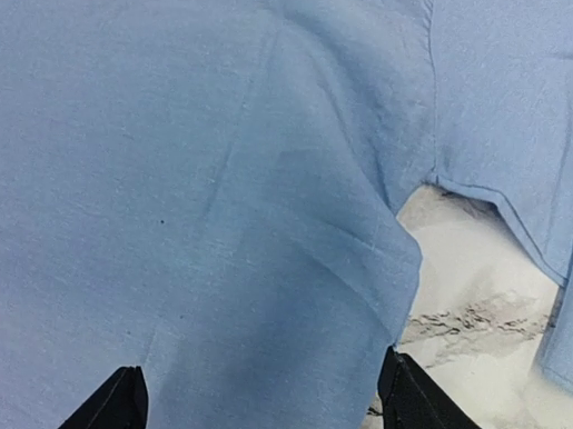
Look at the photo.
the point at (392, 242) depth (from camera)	16 cm
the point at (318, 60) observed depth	18 cm
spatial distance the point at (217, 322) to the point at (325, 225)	6 cm
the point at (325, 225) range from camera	16 cm
